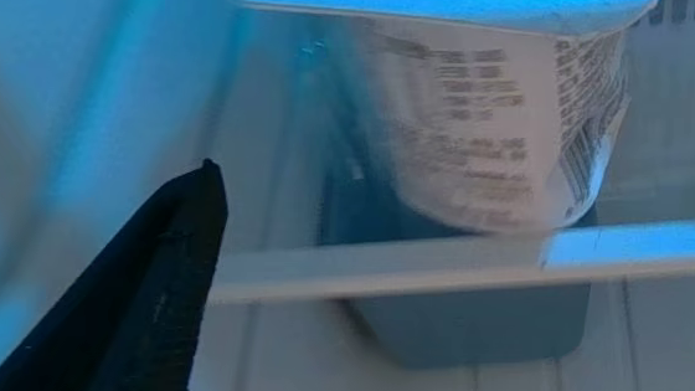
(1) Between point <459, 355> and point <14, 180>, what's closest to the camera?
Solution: point <14, 180>
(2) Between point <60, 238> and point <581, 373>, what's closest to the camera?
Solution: point <60, 238>
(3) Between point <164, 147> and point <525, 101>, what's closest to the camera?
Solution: point <525, 101>
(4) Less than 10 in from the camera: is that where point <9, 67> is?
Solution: yes
